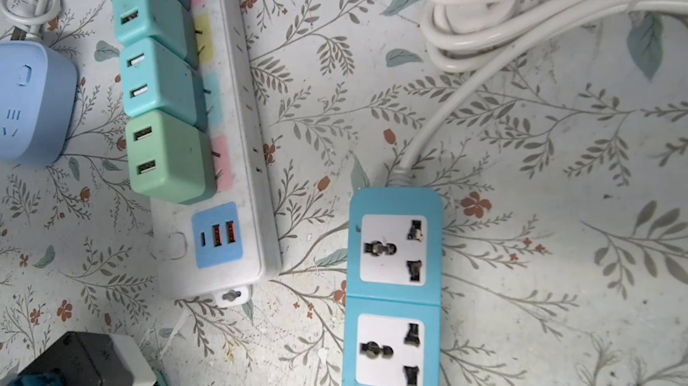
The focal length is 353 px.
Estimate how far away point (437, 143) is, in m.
0.213
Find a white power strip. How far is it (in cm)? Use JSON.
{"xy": [219, 129], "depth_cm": 22.8}
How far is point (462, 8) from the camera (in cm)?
18.7
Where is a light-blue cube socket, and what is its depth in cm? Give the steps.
Location: (18, 102)
Edge pixels: (7, 161), (37, 38)
Apparent size = sqrt((37 - 7)^2 + (161 - 38)^2) = 127 px
Actual size ≈ 10.2 cm
Distance = focal length * actual size / apparent size = 353 * 10.2 / 127 = 28.4 cm
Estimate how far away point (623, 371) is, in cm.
17.3
